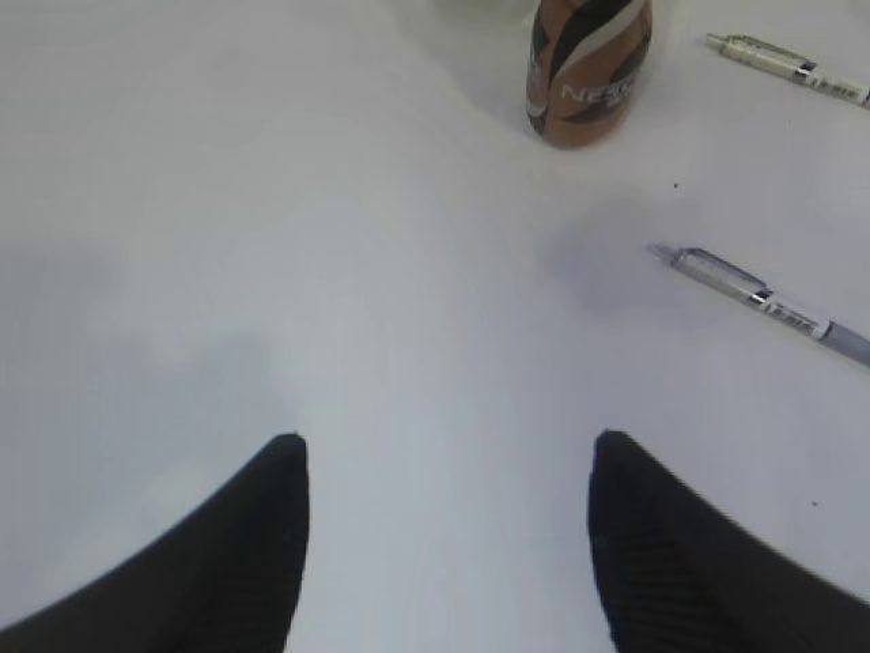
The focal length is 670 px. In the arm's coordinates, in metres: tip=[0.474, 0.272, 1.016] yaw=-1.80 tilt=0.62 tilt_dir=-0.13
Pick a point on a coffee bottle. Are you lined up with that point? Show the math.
Coffee bottle: pixel (590, 44)
Going straight down, the gripper lands at: (473, 476)
Offset right in the picture: about 0.055 m
Offset up in the picture: about 0.186 m
Picture right, in the arm's axes = (cos(yaw), sin(yaw)) = (cos(-1.80), sin(-1.80)) = (-0.227, -0.974)
Picture up, in the arm's axes = (-sin(yaw), cos(yaw)) = (0.974, -0.227)
Move = offset right * picture right + offset up * picture up = 0.055 * (-0.227, -0.974) + 0.186 * (0.974, -0.227) = (0.169, -0.096) m
Target = tip + move = (0.474, 0.272) + (0.169, -0.096) = (0.643, 0.176) m
Length of the move = sqrt(0.169^2 + (-0.096)^2) = 0.194 m
Lined up (within 0.02 m)? 0.194 >= 0.02, so no
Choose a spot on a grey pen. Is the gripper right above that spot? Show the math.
Grey pen: pixel (702, 265)
Going straight down, the gripper lands at: (473, 476)
Offset right in the picture: about 0.123 m
Offset up in the picture: about 0.110 m
Picture right, in the arm's axes = (cos(yaw), sin(yaw)) = (cos(-1.80), sin(-1.80)) = (-0.227, -0.974)
Picture up, in the arm's axes = (-sin(yaw), cos(yaw)) = (0.974, -0.227)
Move = offset right * picture right + offset up * picture up = 0.123 * (-0.227, -0.974) + 0.110 * (0.974, -0.227) = (0.079, -0.145) m
Target = tip + move = (0.474, 0.272) + (0.079, -0.145) = (0.553, 0.127) m
Length of the move = sqrt(0.079^2 + (-0.145)^2) = 0.165 m
Lined up (within 0.02 m)? 0.165 >= 0.02, so no
